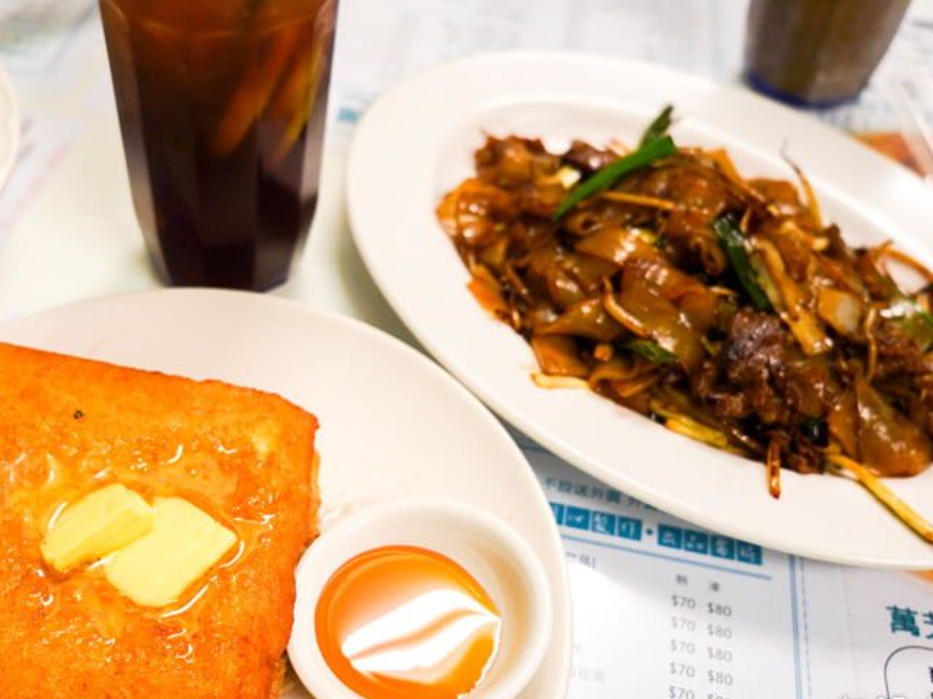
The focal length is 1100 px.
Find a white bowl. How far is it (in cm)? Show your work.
Pixel: (474, 557)
Endpoints: (293, 624), (550, 591)
Size in pixels = sqrt((550 - 293)^2 + (624 - 591)^2) = 259 px
Physical size: about 6.9 cm
Distance from the camera = focal length * physical size / size in pixels = 1100 * 6.9 / 259 = 29.3 cm
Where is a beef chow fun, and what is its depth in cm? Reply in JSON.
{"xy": [713, 305], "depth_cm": 36.2}
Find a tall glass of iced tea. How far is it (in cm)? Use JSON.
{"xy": [215, 34], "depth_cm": 31.0}
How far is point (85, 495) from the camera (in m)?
0.293
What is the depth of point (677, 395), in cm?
35.4
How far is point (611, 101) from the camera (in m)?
0.460
